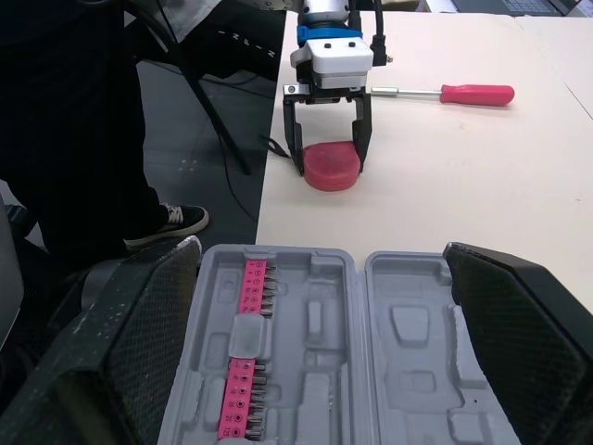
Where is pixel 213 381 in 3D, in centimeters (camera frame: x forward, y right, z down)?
(23.3, -5.4, 10.1)

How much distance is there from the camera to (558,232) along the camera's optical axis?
0.327 metres

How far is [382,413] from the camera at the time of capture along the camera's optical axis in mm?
223

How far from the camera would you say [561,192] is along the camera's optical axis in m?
0.359

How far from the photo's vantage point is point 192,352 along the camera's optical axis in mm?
242

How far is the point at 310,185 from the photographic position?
364 millimetres

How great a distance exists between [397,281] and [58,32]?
19.63 inches

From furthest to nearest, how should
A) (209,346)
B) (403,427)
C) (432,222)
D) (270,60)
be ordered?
1. (270,60)
2. (432,222)
3. (209,346)
4. (403,427)

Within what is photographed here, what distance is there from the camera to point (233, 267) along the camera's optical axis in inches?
11.55

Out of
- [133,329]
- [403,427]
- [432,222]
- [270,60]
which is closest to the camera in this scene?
[133,329]

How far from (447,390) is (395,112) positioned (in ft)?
1.037

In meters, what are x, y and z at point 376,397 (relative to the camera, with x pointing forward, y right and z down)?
(0.227, 0.049, 0.109)

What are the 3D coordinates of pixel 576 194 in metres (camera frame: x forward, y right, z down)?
(0.357, 0.277, -0.030)

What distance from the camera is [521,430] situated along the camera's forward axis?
0.069m

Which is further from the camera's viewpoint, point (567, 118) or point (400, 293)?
point (567, 118)

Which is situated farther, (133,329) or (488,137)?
(488,137)

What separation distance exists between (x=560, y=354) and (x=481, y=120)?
16.95 inches

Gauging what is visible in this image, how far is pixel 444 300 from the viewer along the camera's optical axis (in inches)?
10.77

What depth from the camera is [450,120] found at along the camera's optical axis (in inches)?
16.83

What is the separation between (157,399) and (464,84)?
20.56 inches

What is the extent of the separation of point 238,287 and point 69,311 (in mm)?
160
